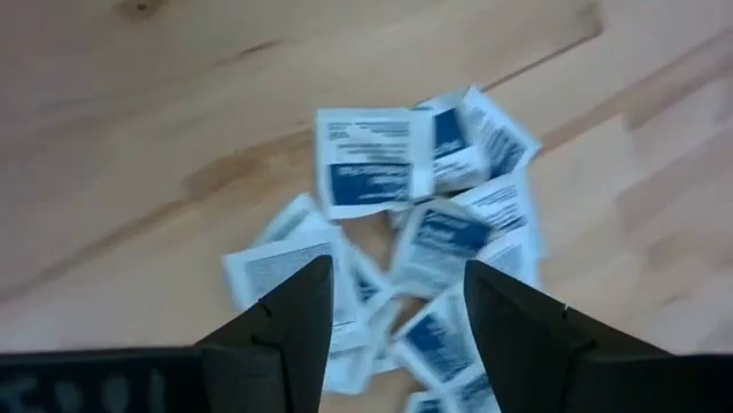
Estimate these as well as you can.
Input: What's the left/right, up/down, in/out move that gets the jaws onto the sachets seen at <378, 172>, in centimeters? Roughly is fine. Leave out the unit. Count right and down and forward as positive.
Output: -1, -1, 6
